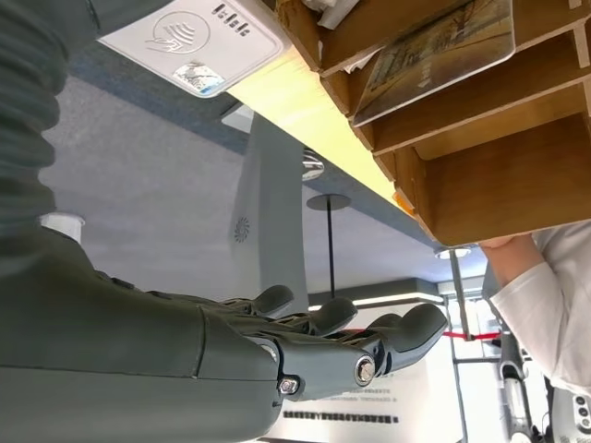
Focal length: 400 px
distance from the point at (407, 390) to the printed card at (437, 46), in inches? Roughly 215.2 inches.
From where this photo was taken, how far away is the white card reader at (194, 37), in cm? I'd estimate 22.9 centimetres.
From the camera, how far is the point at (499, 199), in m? 0.234 metres, roughly.
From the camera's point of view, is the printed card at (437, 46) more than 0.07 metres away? Yep.
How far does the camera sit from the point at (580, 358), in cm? Around 64.1 centimetres.
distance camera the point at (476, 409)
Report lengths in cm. Approximately 524.9 centimetres.
